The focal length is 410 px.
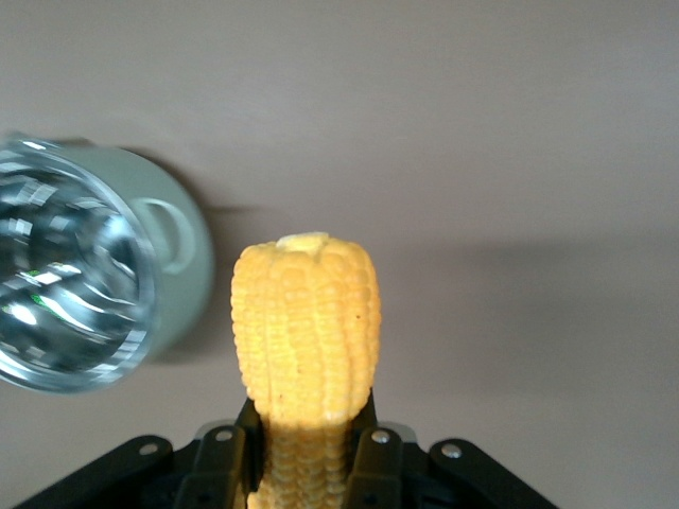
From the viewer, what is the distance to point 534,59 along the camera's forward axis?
0.411 metres

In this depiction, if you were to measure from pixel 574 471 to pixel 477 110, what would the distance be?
0.452 meters

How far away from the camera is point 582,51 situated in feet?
1.323

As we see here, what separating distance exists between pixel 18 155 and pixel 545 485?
0.684 metres

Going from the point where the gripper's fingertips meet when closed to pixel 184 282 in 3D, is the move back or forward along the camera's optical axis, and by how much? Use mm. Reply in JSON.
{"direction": "forward", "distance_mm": 256}

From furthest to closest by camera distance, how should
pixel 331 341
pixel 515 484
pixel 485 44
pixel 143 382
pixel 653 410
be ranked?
pixel 143 382, pixel 653 410, pixel 485 44, pixel 331 341, pixel 515 484

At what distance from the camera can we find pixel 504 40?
410 millimetres

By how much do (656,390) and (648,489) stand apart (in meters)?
0.133

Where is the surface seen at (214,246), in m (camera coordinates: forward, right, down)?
(0.497, -0.154, -0.012)

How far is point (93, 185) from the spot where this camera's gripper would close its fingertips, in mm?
310

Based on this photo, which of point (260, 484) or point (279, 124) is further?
point (279, 124)

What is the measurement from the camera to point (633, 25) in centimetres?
39.4

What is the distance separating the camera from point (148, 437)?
4.43 inches

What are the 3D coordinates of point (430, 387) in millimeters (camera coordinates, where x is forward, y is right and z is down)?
(504, 108, 162)

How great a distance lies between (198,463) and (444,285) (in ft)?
1.316

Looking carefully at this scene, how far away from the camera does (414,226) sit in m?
0.463

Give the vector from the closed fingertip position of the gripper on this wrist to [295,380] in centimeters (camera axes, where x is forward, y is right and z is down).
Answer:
(-4.3, -0.3, -2.3)

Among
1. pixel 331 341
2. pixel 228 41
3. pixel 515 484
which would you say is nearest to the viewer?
pixel 515 484

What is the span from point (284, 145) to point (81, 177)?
20.2 cm

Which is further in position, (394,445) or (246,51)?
(246,51)

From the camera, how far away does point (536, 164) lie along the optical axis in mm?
432

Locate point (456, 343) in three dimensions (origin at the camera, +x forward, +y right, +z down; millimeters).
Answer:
(487, 136, 103)

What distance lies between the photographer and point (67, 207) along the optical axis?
0.444 metres

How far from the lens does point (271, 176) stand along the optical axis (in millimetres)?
471

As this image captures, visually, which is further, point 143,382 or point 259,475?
point 143,382

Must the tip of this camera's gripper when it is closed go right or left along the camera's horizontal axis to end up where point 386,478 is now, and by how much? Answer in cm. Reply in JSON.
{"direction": "right", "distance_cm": 2.1}

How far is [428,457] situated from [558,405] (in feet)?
1.516
